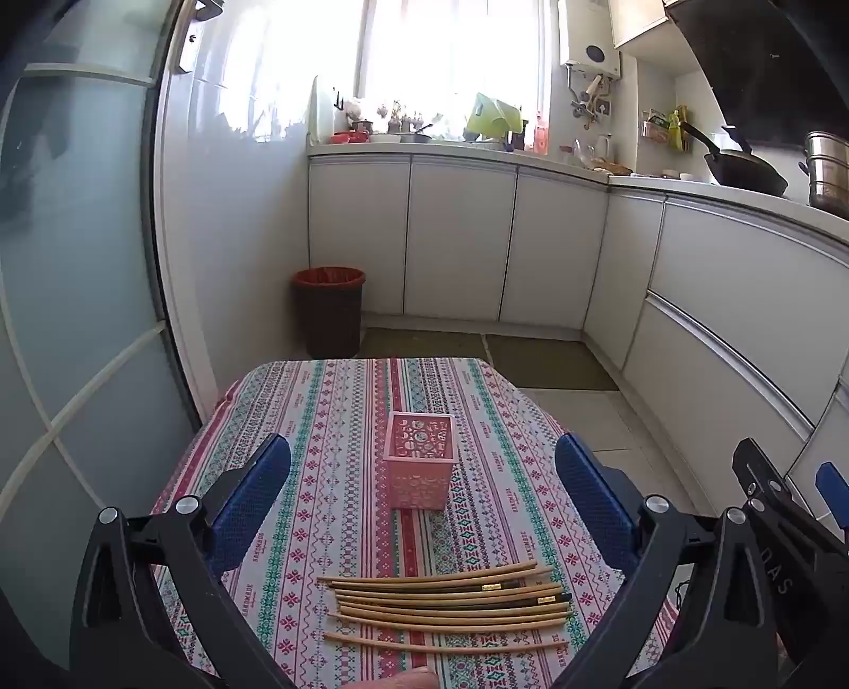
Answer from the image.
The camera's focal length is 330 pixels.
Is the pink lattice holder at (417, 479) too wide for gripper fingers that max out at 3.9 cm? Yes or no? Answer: yes
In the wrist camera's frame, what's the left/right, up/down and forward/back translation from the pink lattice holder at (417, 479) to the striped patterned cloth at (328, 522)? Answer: left: 10.6 cm / down: 6.5 cm / forward: 0.2 cm
